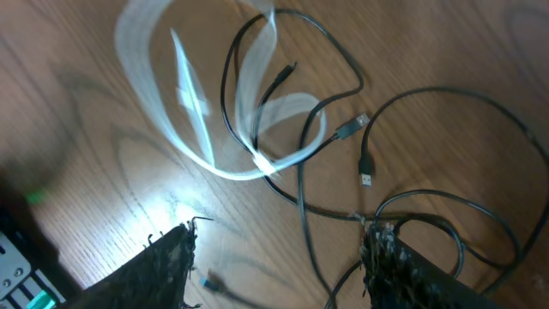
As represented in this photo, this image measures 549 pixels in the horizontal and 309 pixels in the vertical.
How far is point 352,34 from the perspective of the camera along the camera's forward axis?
0.344 meters

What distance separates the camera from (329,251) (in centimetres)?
34.1

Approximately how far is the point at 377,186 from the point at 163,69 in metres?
0.304

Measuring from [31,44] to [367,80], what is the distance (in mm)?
433

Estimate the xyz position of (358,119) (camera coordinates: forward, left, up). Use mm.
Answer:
(332, -104, 40)

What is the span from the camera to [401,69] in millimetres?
342

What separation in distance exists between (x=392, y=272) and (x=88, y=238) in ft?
1.288

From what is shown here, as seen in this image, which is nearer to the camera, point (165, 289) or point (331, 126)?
point (165, 289)

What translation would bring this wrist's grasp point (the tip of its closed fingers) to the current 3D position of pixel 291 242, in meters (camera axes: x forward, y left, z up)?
(0.248, -0.024, -0.075)

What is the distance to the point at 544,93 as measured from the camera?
33.6 cm

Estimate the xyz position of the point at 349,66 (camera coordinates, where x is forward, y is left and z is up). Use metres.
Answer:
(0.344, -0.096, 0.107)

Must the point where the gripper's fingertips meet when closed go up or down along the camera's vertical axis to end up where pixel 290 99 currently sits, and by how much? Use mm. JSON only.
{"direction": "up", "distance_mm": 101}

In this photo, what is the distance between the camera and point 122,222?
1.149 feet

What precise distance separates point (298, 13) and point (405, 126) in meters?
0.193

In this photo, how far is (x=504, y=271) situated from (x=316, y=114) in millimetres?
297

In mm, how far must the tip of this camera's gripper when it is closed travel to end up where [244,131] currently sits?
261

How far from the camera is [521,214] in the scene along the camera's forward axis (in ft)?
1.097

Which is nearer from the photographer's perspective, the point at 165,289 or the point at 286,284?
the point at 165,289

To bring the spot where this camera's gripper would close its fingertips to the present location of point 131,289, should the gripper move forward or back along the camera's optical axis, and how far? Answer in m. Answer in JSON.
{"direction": "back", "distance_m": 0.034}

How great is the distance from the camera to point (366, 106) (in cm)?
34.2

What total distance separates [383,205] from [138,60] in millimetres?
356

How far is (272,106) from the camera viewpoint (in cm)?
34.6

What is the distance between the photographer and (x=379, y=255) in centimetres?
8.0

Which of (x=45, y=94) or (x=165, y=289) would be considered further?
(x=45, y=94)

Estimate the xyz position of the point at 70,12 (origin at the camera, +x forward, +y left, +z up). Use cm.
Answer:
(35.6, 26.0, 18.2)
